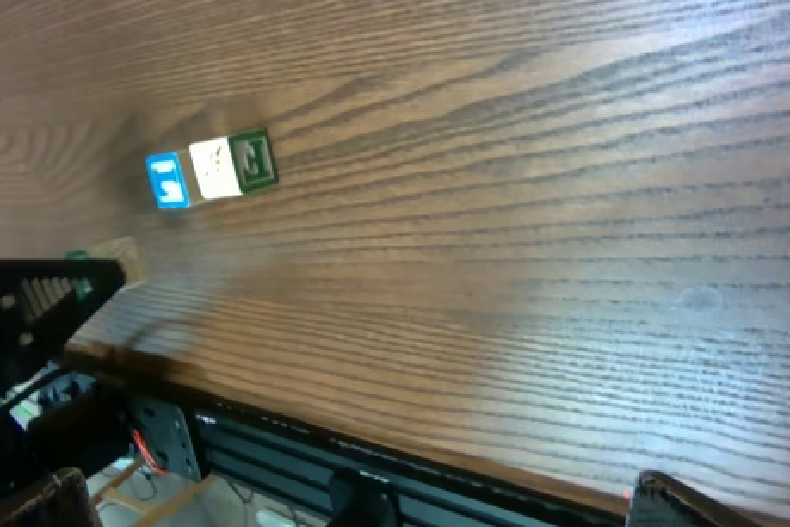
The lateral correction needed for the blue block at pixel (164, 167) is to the left.
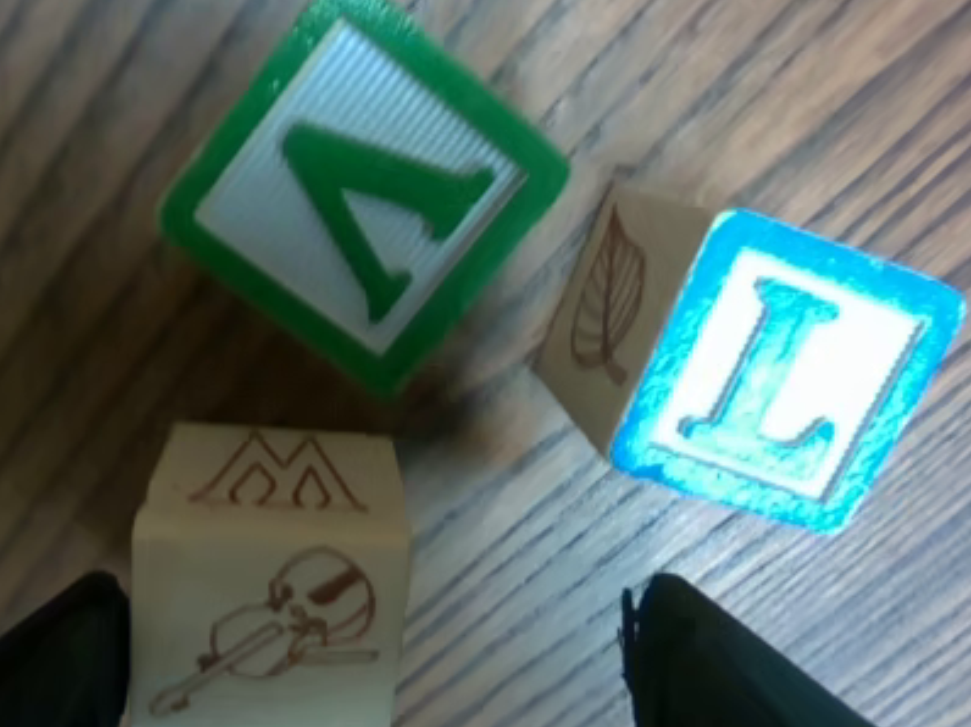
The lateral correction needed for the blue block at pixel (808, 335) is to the right.
